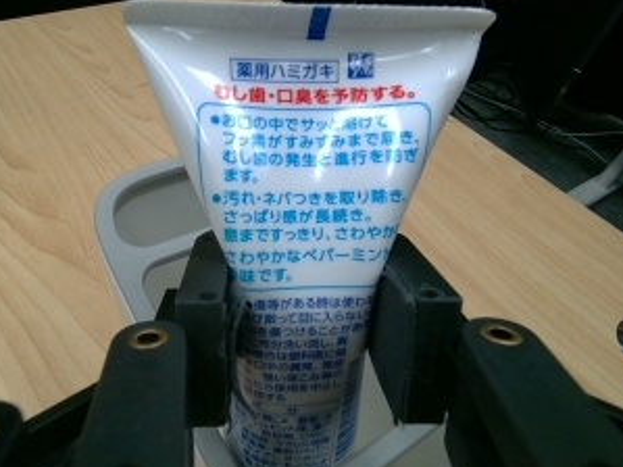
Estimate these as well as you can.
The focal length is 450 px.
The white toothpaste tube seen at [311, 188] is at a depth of 80 mm.
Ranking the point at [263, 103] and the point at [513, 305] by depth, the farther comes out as the point at [513, 305].
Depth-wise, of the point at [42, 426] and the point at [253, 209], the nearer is the point at [42, 426].
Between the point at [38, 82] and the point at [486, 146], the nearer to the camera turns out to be the point at [38, 82].
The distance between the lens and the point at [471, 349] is 68 mm.
